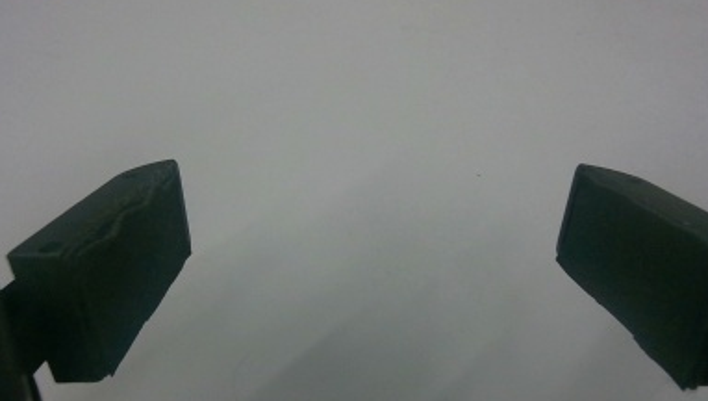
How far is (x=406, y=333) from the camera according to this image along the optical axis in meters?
0.132

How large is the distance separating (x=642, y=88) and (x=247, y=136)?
0.208 metres

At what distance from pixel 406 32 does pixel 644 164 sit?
15.3cm

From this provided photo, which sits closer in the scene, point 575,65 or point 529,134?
point 529,134

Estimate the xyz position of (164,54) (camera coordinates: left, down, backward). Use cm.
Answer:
(11.8, -9.0, -24.5)

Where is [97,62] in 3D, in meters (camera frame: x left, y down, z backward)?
(0.157, -0.084, -0.241)

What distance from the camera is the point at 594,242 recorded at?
0.080 m

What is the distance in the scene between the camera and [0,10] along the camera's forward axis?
291 millimetres

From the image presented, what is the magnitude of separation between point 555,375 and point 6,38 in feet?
1.190

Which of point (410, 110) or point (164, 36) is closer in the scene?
point (410, 110)

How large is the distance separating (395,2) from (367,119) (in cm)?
13.2

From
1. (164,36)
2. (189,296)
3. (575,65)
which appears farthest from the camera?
(164,36)

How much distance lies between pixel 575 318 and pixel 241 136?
0.158 m

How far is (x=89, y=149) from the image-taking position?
190 millimetres

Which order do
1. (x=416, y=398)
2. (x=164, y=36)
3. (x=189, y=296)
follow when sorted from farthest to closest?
(x=164, y=36)
(x=189, y=296)
(x=416, y=398)

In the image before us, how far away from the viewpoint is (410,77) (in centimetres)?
22.5

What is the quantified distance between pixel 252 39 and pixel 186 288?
0.175 m

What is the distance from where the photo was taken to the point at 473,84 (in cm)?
21.9

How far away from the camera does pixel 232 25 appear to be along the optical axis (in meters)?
0.268

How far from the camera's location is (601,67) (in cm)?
22.8

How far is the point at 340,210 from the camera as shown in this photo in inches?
6.49

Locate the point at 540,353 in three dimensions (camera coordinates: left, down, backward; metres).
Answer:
(-0.058, 0.048, -0.127)

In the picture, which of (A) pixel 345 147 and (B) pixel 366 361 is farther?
(A) pixel 345 147
